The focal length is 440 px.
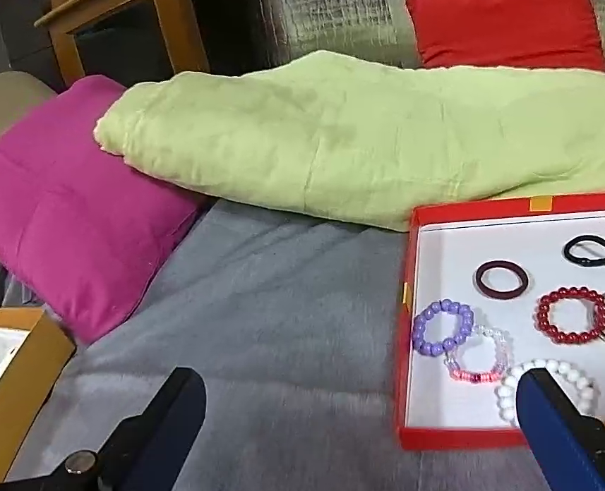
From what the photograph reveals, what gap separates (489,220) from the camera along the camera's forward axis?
426mm

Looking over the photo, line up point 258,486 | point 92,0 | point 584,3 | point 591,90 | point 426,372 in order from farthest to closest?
point 92,0 > point 584,3 > point 591,90 > point 426,372 > point 258,486

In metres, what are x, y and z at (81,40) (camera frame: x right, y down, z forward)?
(-0.569, -0.509, 0.899)

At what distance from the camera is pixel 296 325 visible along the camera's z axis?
0.39 meters

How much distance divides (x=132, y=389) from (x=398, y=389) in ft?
0.81

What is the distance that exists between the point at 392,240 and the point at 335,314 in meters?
0.12

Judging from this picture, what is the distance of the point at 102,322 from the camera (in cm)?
44.7

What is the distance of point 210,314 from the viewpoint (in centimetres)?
42.7

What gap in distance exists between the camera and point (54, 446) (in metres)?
0.33

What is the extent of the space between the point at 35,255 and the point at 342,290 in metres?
0.37

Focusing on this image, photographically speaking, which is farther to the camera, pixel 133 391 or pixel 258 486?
pixel 133 391

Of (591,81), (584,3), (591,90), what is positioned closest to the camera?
(591,90)

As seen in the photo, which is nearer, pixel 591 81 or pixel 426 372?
pixel 426 372

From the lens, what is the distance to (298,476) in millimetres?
263

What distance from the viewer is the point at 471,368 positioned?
289mm

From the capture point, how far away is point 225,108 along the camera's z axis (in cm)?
49.5

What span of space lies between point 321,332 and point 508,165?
0.854 feet

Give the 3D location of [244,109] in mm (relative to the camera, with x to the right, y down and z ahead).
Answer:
(-72, -162, 499)

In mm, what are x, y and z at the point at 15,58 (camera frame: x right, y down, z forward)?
(-2738, -1724, 3127)

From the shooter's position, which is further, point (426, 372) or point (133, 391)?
point (133, 391)

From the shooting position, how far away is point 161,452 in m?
0.09

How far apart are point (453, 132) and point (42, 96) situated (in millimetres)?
945

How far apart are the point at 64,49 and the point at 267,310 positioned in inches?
37.43
